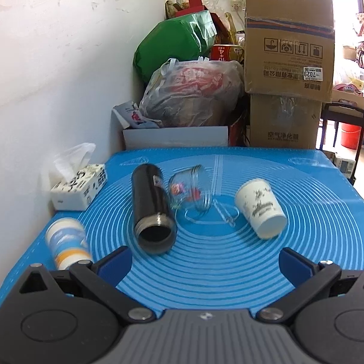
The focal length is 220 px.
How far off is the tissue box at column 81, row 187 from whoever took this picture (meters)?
0.400
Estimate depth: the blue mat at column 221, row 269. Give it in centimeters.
29.1
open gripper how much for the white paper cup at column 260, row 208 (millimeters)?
56
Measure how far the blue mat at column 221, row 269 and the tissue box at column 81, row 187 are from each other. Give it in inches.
12.4
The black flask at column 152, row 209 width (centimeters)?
5.7
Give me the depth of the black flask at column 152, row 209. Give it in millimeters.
311
